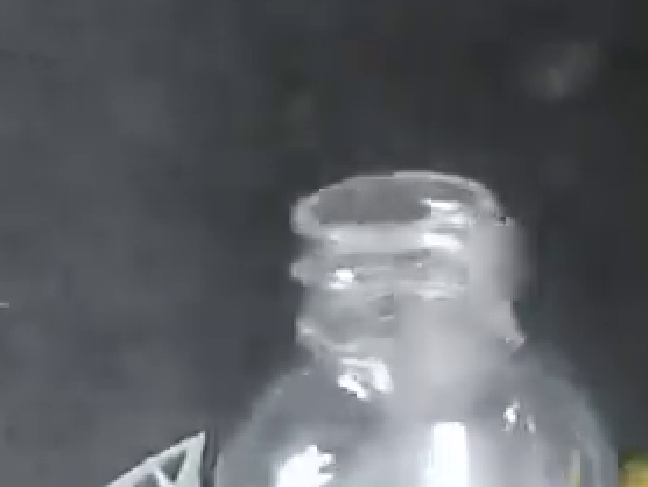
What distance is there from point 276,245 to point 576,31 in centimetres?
4.3

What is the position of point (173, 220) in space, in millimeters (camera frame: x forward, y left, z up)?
(133, 19, 3)

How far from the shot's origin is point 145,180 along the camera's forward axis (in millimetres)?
132

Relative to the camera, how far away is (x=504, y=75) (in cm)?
11.8

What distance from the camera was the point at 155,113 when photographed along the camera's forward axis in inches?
5.10

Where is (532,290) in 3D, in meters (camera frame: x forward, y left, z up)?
(0.123, -0.024, -0.005)

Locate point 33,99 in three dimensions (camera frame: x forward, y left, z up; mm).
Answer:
(133, 36, 18)

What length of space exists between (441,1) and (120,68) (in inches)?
1.55

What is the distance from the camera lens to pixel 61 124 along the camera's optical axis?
133 mm

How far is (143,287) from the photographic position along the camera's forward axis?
0.450 ft

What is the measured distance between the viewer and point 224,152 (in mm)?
129

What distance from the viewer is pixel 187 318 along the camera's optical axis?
0.449 ft

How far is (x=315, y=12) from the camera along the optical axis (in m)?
0.121

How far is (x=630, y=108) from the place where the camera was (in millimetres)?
116

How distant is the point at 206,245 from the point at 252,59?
0.95 inches

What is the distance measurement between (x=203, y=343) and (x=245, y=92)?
0.110 feet
